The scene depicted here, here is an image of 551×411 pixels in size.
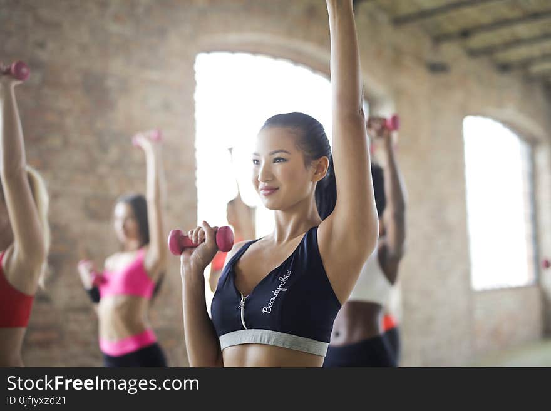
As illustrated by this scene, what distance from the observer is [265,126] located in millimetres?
1290

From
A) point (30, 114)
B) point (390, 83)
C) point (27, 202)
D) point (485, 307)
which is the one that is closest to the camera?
point (27, 202)

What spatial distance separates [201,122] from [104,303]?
1.89 m

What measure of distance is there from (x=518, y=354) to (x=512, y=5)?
424 cm

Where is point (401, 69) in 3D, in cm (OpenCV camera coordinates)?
(136, -147, 647)

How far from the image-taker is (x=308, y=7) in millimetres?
5375

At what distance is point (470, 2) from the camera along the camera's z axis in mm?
5688

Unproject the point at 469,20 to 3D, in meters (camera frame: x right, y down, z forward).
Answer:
(2.10, -1.99, 6.45)

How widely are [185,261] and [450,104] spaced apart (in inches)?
255

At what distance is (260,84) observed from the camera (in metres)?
5.06

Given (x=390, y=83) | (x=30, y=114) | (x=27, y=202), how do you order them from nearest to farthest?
(x=27, y=202) < (x=30, y=114) < (x=390, y=83)

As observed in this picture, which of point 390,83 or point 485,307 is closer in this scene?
point 390,83

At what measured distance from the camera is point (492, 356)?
24.3ft

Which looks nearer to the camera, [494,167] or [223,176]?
[223,176]

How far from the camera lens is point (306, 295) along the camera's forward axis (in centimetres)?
118

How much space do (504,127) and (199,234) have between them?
26.3 feet

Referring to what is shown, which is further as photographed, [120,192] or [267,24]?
[267,24]

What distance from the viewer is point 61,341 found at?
12.2ft

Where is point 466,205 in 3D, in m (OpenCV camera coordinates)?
(2.33, 0.00, 7.29)

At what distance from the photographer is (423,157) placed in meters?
6.63

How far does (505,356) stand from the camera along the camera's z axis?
7.36 metres

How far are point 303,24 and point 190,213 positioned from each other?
2102 mm

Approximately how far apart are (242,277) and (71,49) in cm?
313
